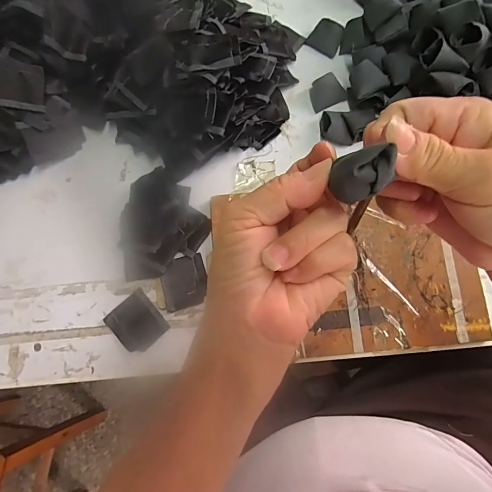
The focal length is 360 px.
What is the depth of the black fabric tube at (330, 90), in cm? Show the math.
Edge pixels: (312, 107), (346, 91)
True size ≈ 4.4 cm
Apparent size = √((346 − 312)² + (107 − 91)²) = 38 px
Distance from the camera = focal length × true size / apparent size = 360 × 4.4 / 38 = 41.7 cm
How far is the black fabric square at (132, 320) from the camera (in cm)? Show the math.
Edge pixels: (120, 303), (154, 343)
True size ≈ 5.4 cm
Apparent size = √((154 − 120)² + (343 − 303)²) = 52 px
Distance from the camera = focal length × true size / apparent size = 360 × 5.4 / 52 = 37.4 cm
